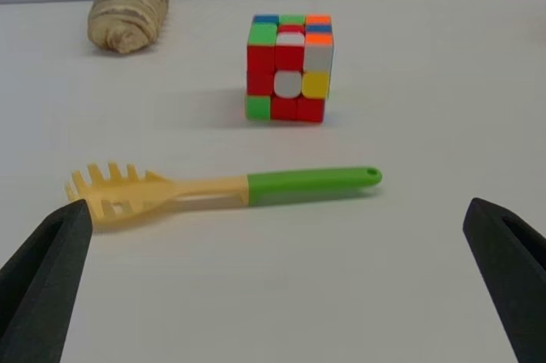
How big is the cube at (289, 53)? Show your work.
True span ~ 7.4 cm
Opposite edges: (288, 120), (291, 14)
Span in pixels = sqrt((291 - 288)**2 + (120 - 14)**2) = 106 px
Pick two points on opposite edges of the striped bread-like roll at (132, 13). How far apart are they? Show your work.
True span ~ 6.4 cm
Opposite edges: (94, 1), (162, 23)
Span in pixels = sqrt((162 - 94)**2 + (23 - 1)**2) = 71 px
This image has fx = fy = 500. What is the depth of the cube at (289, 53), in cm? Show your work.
Depth = focal length * true span / span in pixels = 500 * 7.4 / 106 = 34.9 cm
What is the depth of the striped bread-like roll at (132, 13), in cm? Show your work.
Depth = focal length * true span / span in pixels = 500 * 6.4 / 71 = 45.1 cm
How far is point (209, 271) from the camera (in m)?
0.247
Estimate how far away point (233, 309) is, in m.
0.228
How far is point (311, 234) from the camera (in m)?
0.265
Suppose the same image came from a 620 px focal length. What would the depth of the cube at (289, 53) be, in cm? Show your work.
Depth = focal length * true span / span in pixels = 620 * 7.4 / 106 = 43.3 cm
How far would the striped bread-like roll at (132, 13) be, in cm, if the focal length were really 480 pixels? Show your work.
Depth = focal length * true span / span in pixels = 480 * 6.4 / 71 = 43.3 cm
